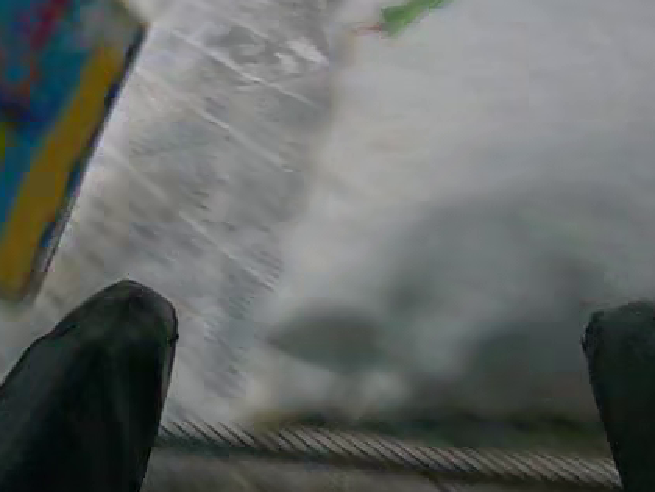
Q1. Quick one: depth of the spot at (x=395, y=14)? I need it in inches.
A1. 11.7 in

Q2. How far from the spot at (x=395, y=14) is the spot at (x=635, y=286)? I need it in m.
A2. 0.172 m

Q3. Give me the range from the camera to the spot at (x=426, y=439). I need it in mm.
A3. 219 mm

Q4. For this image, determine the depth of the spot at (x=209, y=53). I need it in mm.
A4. 606 mm

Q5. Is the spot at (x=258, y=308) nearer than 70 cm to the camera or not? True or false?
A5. true

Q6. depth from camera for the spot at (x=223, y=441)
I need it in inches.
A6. 8.8 in

